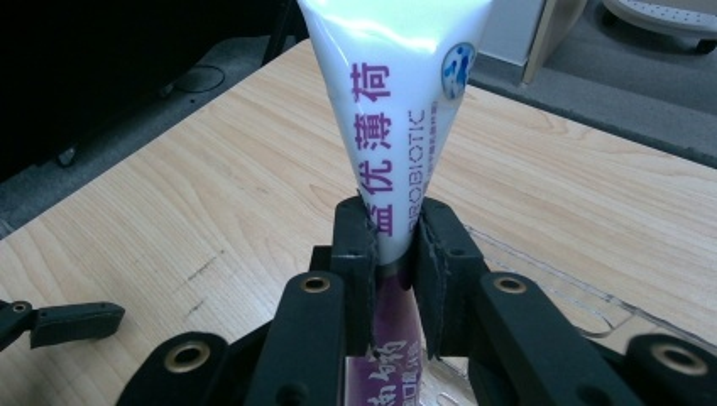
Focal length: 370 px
Q1. How far away does the white tube at (393, 102) sit from the point where this was shot (cm)? Roughly is fine. Tell me briefly.
A1. Estimated at 7 cm.

Q2. What depth would a depth sensor at the camera report for the spot at (425, 166) (cm)? Roughly is fine. Answer in a sentence.
A2. It's about 8 cm away.

Q3. I need to know which is nearer the camera, the spot at (173, 274) or the spot at (430, 124). Answer in a sentence.
A3. I'd say the spot at (430, 124).

Q4. Can you tell how far the spot at (254, 242) is from the camera (cm)? Roughly is fine. Answer in a sentence.
A4. The spot at (254, 242) sits about 26 cm away.

